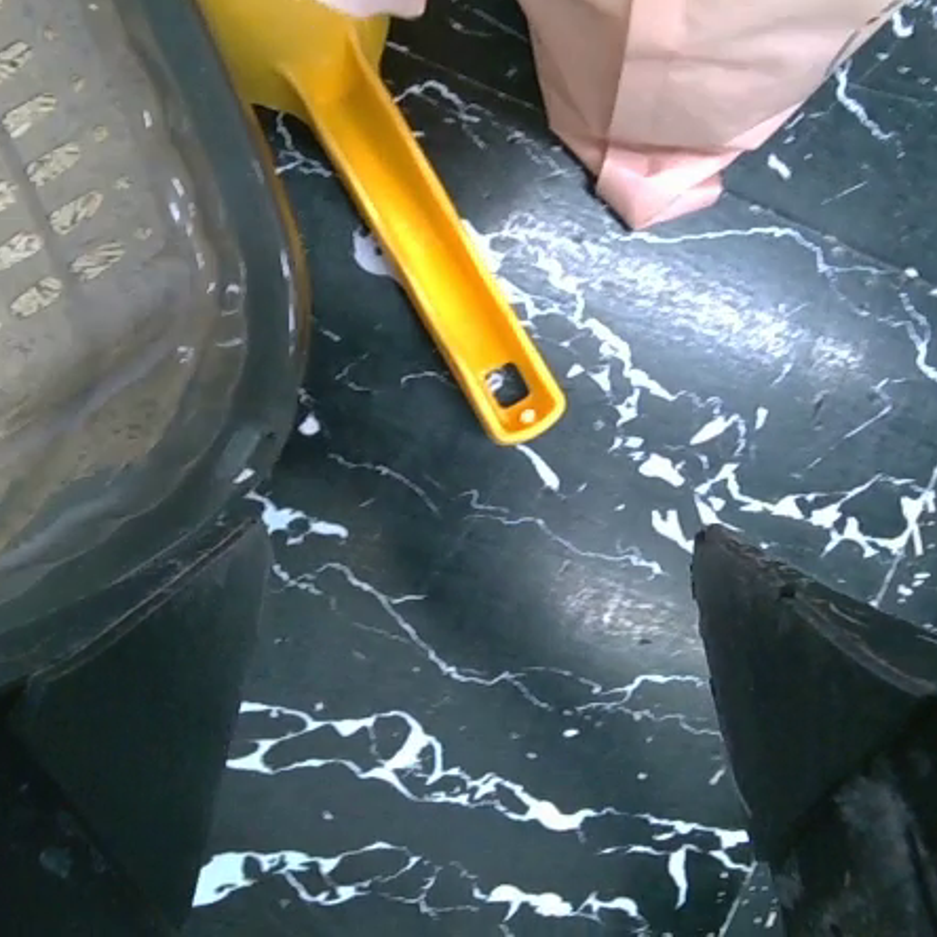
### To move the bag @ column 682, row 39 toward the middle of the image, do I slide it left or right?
Left.

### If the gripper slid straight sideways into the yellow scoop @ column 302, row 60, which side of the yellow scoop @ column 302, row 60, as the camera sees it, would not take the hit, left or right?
Left.

